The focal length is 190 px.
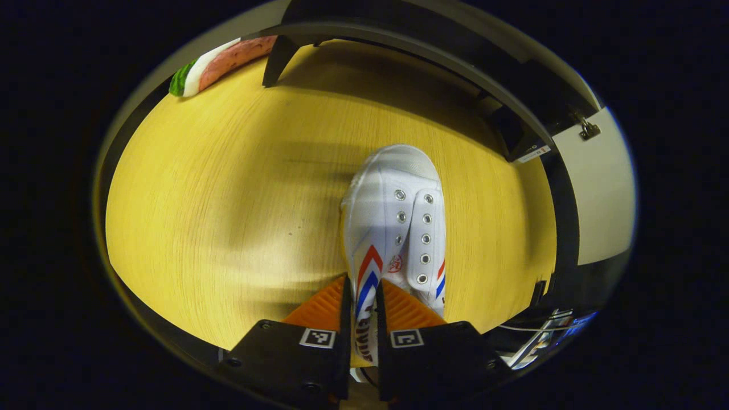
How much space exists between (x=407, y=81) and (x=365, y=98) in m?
0.131

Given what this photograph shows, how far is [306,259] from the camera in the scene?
0.145m

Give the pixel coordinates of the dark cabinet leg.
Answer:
(275, 60)

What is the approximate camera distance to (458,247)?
189 mm

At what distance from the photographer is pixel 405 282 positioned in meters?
0.131

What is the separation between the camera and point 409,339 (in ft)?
0.201

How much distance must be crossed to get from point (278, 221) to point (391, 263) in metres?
0.103

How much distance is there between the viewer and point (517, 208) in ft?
0.829

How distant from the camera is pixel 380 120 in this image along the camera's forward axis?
0.205 meters

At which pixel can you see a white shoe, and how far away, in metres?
(398, 228), 0.125 metres

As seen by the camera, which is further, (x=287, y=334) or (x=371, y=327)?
(x=371, y=327)

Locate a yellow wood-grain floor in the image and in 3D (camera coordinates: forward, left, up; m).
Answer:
(227, 188), at (0.139, 0.132, 0.021)

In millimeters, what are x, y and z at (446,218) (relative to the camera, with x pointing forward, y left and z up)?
(194, -95, -14)

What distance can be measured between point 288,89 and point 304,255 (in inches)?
9.40

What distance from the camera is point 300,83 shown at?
19.0 centimetres

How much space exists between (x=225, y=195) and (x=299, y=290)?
0.398 ft

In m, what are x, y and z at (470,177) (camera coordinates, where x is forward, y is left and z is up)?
(0.225, -0.151, 0.049)

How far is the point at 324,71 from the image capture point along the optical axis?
207 mm

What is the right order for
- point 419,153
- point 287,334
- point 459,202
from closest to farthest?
1. point 287,334
2. point 419,153
3. point 459,202

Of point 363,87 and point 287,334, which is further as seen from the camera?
point 363,87
